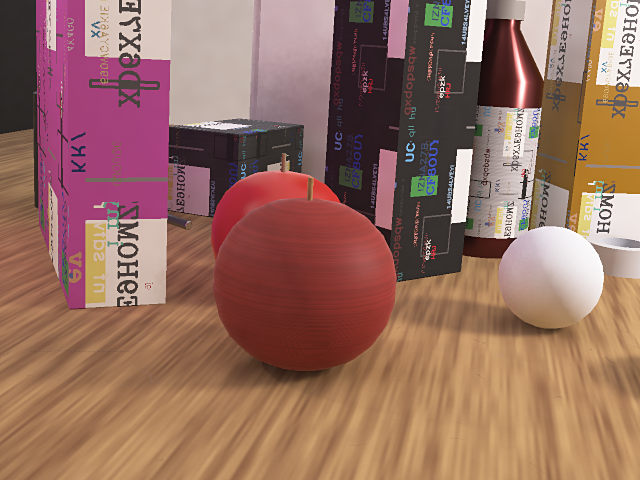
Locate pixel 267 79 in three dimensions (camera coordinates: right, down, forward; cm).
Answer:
(-4.8, -14.7, 80.5)

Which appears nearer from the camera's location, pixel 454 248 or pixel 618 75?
pixel 454 248

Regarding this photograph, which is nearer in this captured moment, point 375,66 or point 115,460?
point 115,460

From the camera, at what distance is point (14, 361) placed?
0.386m

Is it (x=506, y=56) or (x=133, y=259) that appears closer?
(x=133, y=259)

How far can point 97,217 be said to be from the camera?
454 mm

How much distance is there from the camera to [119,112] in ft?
1.464

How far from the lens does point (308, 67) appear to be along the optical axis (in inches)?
31.46

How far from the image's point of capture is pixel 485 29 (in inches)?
24.39

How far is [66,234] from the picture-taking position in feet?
1.516

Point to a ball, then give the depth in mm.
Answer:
(550,277), 448 mm

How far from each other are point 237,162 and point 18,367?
340mm

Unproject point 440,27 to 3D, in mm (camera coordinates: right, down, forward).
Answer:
(72, -127, 527)

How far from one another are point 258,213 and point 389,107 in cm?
17.6

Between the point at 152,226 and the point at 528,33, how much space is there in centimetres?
44.5

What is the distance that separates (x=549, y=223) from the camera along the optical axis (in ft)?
2.192

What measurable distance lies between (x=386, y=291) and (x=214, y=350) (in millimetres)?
92

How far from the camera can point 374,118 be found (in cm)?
54.0
